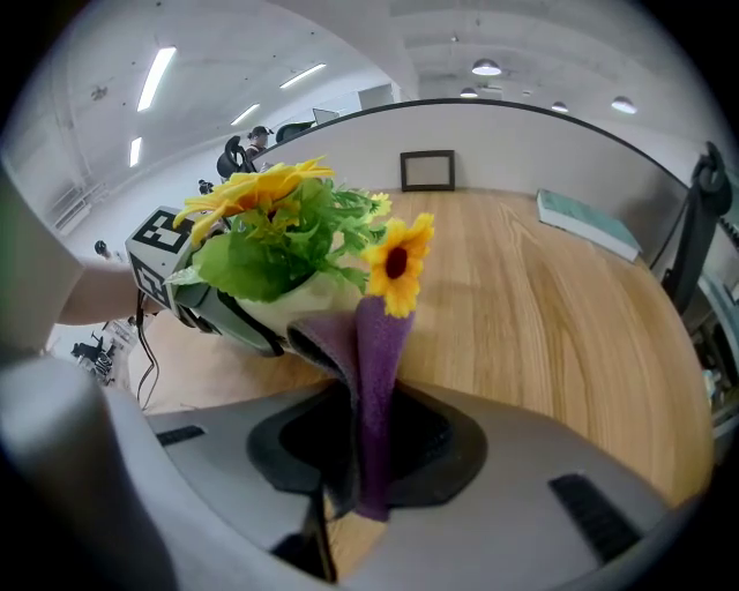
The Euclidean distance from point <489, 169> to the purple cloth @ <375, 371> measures 0.58m.
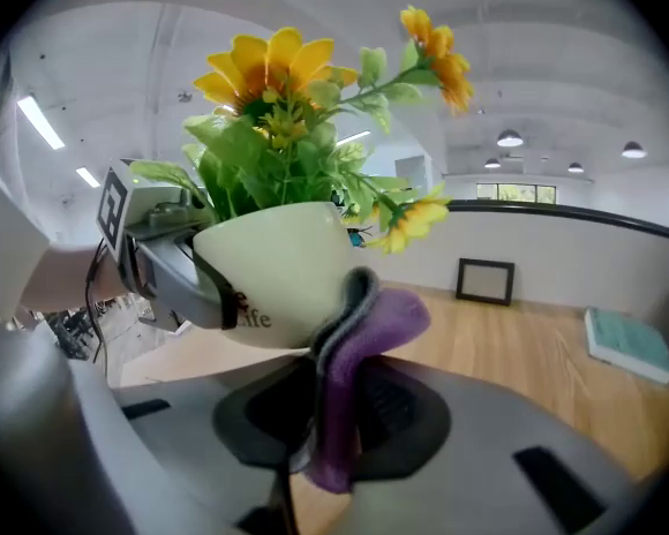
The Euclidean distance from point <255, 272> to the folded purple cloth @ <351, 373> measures 0.07m.
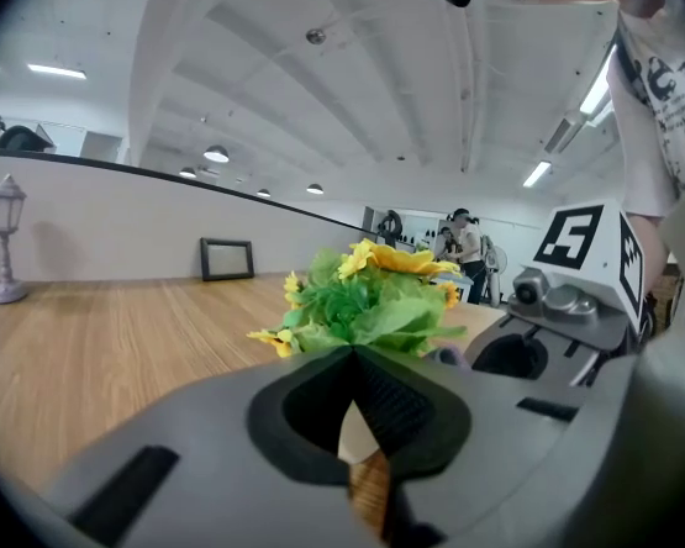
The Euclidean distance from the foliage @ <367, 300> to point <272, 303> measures 0.31m.
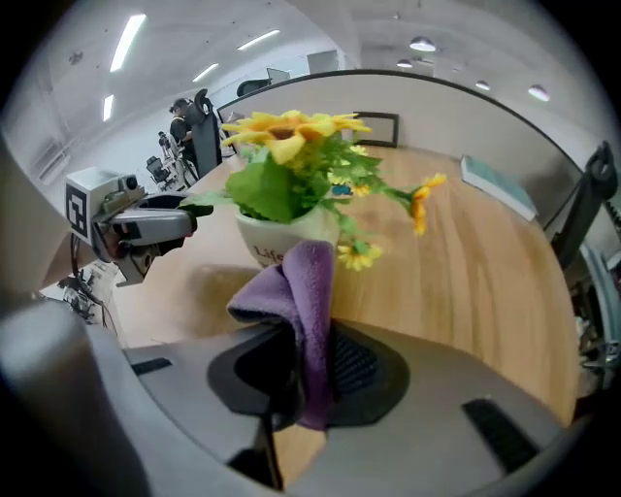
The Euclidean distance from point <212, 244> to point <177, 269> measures 0.09m.
